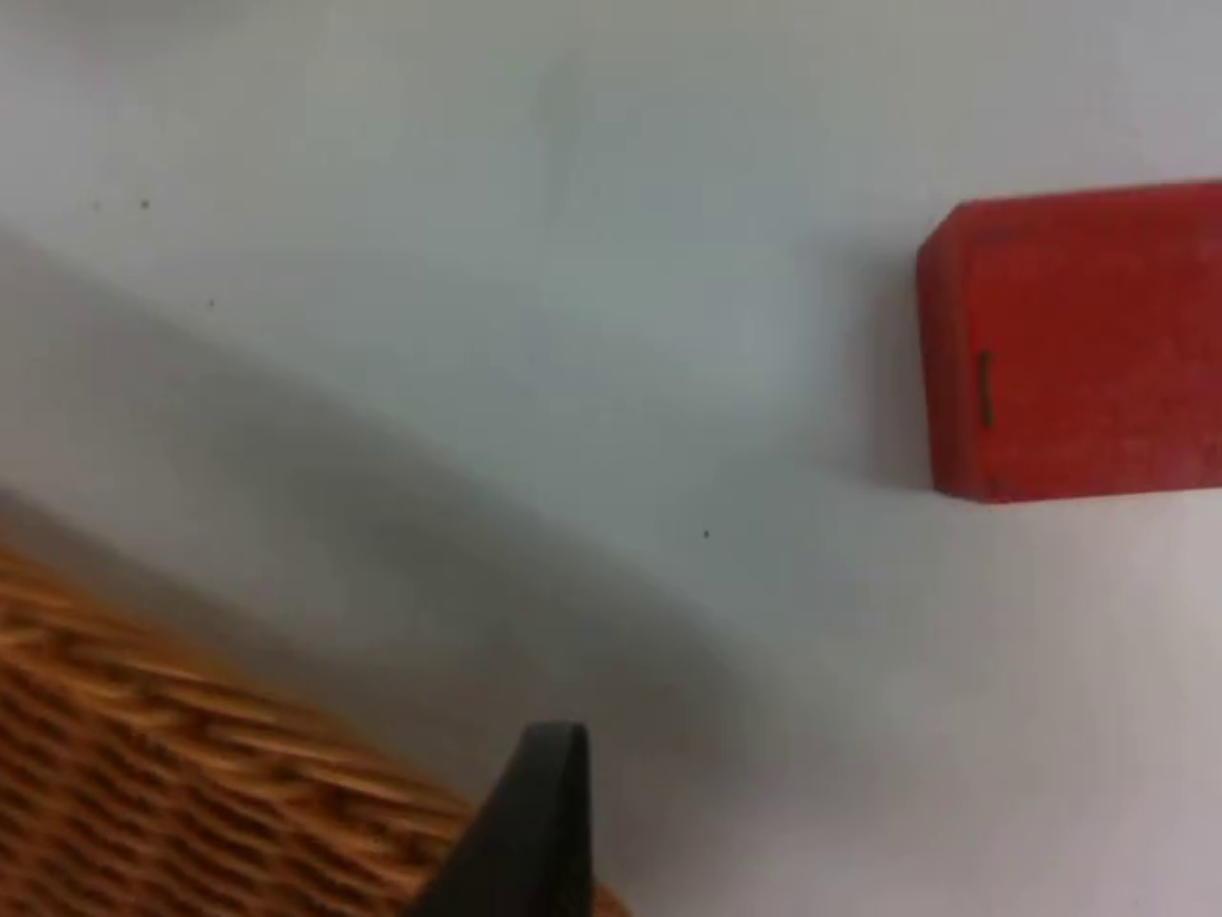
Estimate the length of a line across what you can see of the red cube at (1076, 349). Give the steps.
Physical span ≈ 4.7 cm
Endpoints: (1065, 193), (1087, 496)
Span in pixels = √((1087 − 1065)² + (496 − 193)²) = 304 px
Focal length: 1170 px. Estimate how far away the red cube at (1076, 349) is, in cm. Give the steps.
Distance = focal length × physical span ÷ span in pixels = 1170 × 4.7 ÷ 304 = 18.1 cm
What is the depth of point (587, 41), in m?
0.24
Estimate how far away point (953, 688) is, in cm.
23.2
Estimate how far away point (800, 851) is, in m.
0.24
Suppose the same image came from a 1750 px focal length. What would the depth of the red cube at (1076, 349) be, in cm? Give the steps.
Distance = focal length × physical span ÷ span in pixels = 1750 × 4.7 ÷ 304 = 27.1 cm
